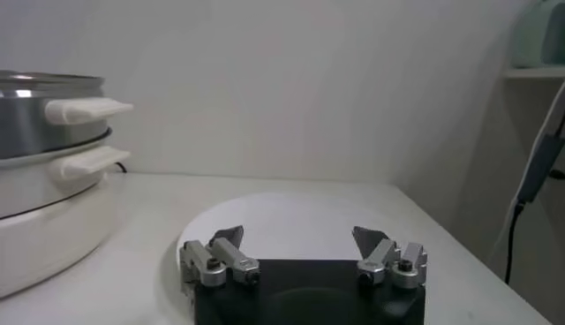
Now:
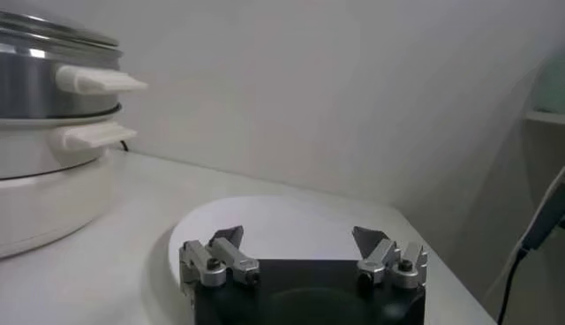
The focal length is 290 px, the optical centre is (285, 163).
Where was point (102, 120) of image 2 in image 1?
[96, 146]
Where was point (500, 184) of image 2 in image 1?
[491, 145]
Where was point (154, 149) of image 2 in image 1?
[150, 166]
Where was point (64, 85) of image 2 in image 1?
[54, 119]
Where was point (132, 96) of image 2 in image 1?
[121, 118]
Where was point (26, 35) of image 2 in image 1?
[11, 78]
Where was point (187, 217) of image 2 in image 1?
[191, 225]
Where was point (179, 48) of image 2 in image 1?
[158, 64]
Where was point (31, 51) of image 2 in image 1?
[18, 92]
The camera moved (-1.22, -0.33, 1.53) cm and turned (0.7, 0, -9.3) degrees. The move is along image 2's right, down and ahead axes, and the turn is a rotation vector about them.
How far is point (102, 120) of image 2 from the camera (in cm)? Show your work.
In image 1: (96, 146)
Lens distortion: small
Corrected for the turn = (96, 146) rotated by (-0.7, 0, 9.3) degrees = (101, 119)
Parallax in x = 101 - 102 = -1 px, too small to triangulate
Depth ~ 34.2 cm
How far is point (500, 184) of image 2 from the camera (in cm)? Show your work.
In image 1: (491, 145)
Lens distortion: small
Corrected for the turn = (491, 145) rotated by (-0.7, 0, 9.3) degrees = (491, 182)
Parallax in x = 491 - 500 = -9 px, too small to triangulate
Depth ~ 67.5 cm
